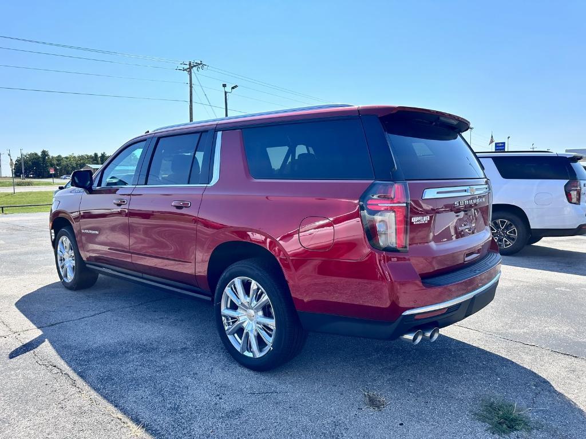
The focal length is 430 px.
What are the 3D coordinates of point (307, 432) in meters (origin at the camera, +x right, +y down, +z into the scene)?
(0.08, 1.19, 2.41)

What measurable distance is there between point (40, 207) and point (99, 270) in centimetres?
2386

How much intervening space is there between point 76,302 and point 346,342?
319 cm

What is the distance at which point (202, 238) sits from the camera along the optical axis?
349 centimetres

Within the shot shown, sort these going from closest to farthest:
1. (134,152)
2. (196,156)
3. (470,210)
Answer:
1. (470,210)
2. (196,156)
3. (134,152)

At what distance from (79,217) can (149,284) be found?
1561 mm

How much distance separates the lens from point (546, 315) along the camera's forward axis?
4.45 metres

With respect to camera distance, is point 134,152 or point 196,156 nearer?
point 196,156

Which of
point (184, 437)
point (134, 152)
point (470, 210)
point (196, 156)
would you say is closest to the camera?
point (184, 437)

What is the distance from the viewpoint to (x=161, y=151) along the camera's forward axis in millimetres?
4203

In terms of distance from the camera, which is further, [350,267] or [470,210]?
[470,210]

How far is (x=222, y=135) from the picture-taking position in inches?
142

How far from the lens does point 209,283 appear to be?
142 inches

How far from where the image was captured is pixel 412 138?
2910mm

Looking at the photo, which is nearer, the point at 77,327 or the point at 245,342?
the point at 245,342

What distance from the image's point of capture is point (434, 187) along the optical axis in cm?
274

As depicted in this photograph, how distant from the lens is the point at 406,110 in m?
2.82

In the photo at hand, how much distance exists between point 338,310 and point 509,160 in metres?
6.53

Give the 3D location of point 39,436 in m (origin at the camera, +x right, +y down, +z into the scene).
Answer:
(-1.39, 1.19, 2.38)

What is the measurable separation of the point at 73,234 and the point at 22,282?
4.66 feet

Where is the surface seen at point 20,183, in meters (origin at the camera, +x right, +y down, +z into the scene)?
(-49.77, -6.54, 79.31)

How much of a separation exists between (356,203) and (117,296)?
12.4 ft

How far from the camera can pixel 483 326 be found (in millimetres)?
4152
